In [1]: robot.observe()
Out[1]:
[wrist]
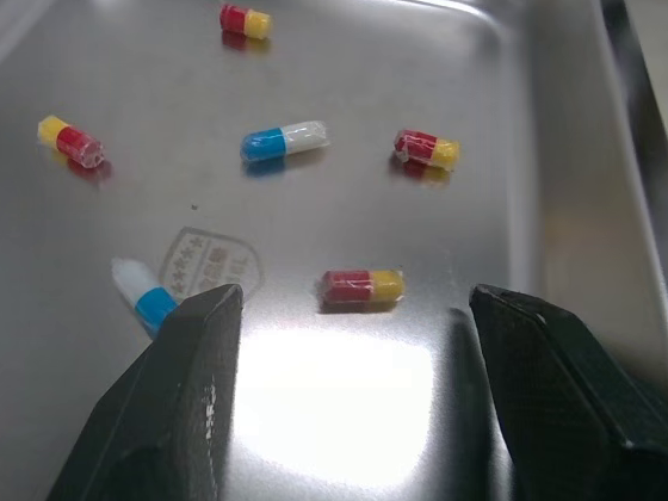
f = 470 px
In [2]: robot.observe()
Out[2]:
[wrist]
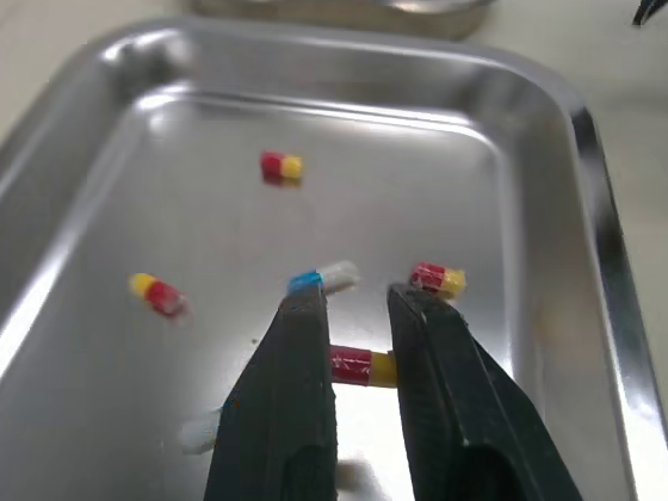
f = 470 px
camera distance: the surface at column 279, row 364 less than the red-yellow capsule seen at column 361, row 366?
yes
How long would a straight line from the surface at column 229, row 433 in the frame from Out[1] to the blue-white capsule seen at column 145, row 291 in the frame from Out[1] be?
0.033 metres
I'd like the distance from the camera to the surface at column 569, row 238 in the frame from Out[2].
0.153 metres
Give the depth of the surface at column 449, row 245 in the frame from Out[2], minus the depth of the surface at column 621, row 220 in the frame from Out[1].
0.069 metres
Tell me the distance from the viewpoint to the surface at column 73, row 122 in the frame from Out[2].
0.175 metres
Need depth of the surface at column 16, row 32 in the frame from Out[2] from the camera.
0.234 metres
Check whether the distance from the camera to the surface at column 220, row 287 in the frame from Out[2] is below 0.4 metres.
yes
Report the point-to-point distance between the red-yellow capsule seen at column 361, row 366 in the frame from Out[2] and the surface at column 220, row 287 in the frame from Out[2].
0.068 metres
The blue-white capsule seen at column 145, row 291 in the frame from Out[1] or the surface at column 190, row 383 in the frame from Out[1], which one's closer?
the surface at column 190, row 383 in the frame from Out[1]
